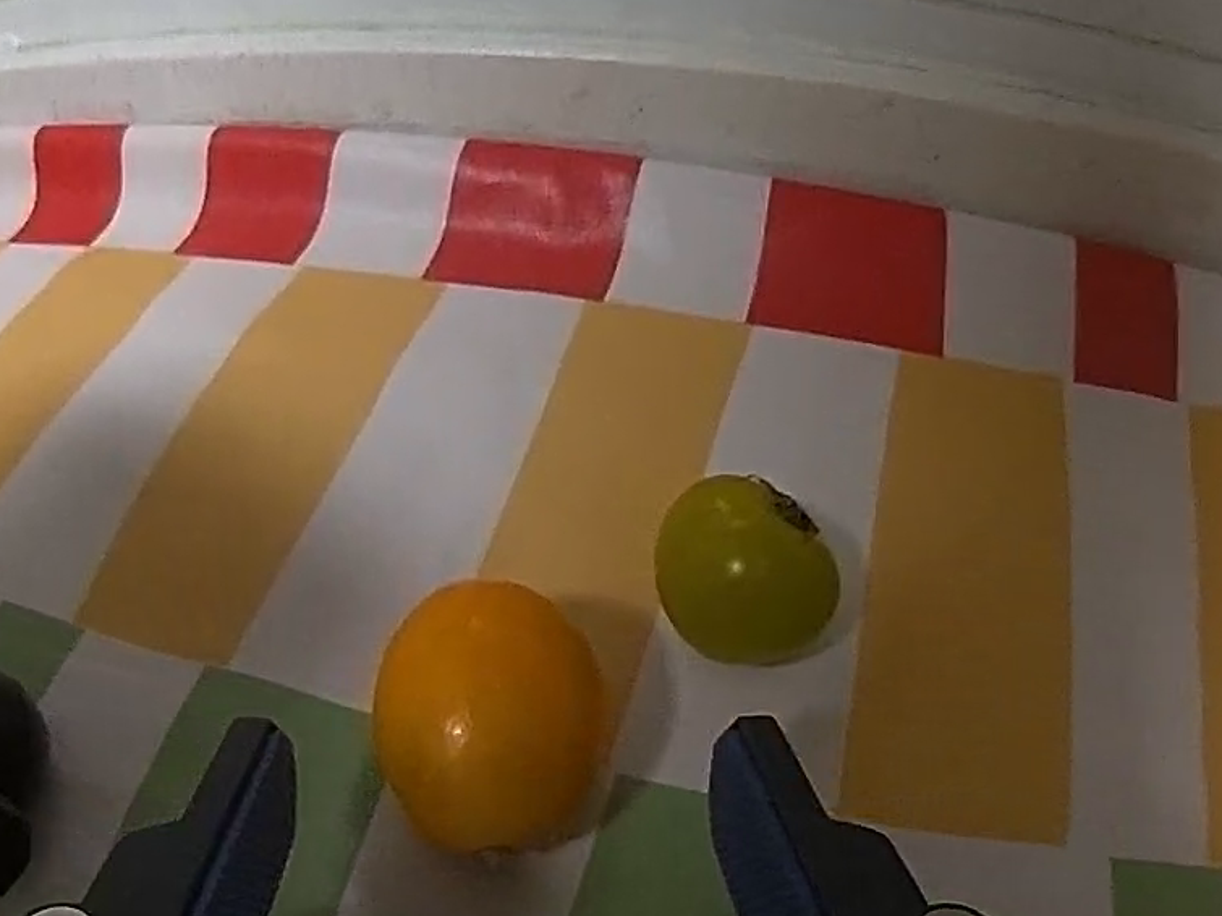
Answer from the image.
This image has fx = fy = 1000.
1. Seen from the reverse side of a transparent slide of this photo, which side of the green fruit near (x=745, y=568) is the orange fruit near (x=487, y=714) on: right or left?
Right.
2. If the arm adds an item to the left end of the row formed by the orange fruit near (x=487, y=714) and the green fruit near (x=745, y=568), which one does it go next to, the green fruit near (x=745, y=568) or the orange fruit near (x=487, y=714)?
The orange fruit.
3. If the photo is cropped starting at the upper edge, would the orange fruit near (x=487, y=714) be removed before the green fruit near (x=745, y=568)?
No.
